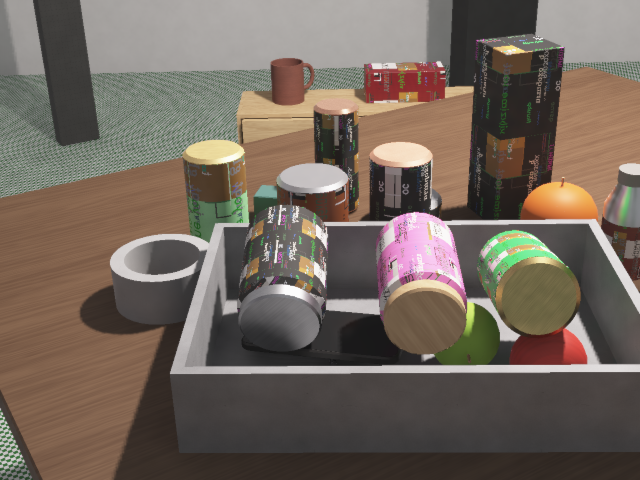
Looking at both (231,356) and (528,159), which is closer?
(231,356)

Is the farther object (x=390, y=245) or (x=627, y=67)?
(x=627, y=67)

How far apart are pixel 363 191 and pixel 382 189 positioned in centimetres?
22.2

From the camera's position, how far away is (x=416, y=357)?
2.610 ft

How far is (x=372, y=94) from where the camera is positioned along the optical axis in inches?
79.57

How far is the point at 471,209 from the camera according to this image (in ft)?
3.54

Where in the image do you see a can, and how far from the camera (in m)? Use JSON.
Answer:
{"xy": [528, 284], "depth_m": 0.686}

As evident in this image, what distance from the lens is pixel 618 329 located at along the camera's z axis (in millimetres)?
775

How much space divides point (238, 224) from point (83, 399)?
23.4cm

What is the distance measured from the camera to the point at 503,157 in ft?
3.26

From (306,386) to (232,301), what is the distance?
9.83 inches

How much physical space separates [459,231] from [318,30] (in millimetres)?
3191

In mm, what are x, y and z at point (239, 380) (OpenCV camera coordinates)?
(-60, 105, 659)

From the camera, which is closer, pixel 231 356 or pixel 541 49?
pixel 231 356

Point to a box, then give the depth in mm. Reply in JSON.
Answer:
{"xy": [512, 122], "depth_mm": 978}

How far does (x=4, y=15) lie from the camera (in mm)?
3905

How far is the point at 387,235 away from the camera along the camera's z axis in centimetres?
77.0

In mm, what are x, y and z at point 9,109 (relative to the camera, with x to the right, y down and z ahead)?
(-1259, -529, 3573)

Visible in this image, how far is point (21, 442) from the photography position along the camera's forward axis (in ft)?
2.34
